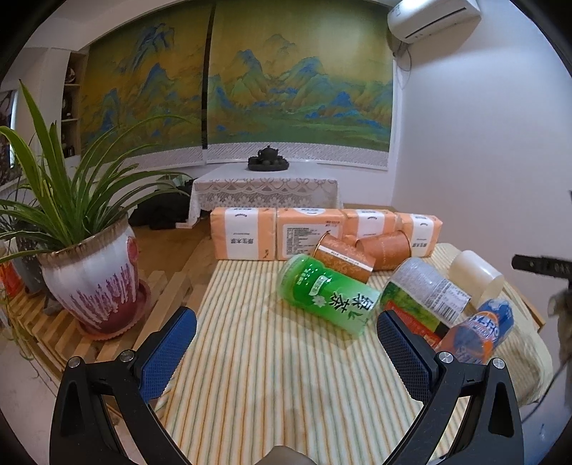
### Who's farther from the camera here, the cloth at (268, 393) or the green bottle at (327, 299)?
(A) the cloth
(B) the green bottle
B

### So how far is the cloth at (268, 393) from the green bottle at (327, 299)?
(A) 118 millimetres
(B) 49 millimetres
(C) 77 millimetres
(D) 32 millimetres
A

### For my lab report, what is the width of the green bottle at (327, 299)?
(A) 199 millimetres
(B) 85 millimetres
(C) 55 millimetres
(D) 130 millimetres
C

